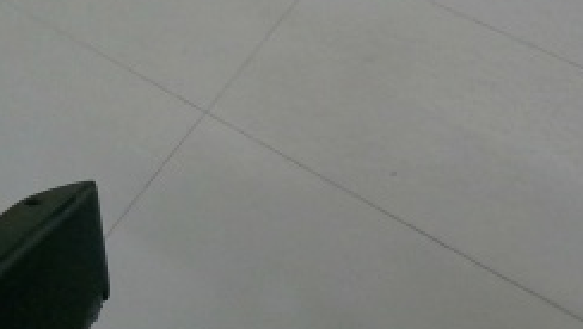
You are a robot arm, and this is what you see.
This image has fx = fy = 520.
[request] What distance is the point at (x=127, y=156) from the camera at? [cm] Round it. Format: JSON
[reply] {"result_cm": 20}
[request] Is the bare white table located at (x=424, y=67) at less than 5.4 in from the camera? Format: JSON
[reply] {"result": false}
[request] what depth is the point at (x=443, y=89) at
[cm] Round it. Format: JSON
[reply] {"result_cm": 20}
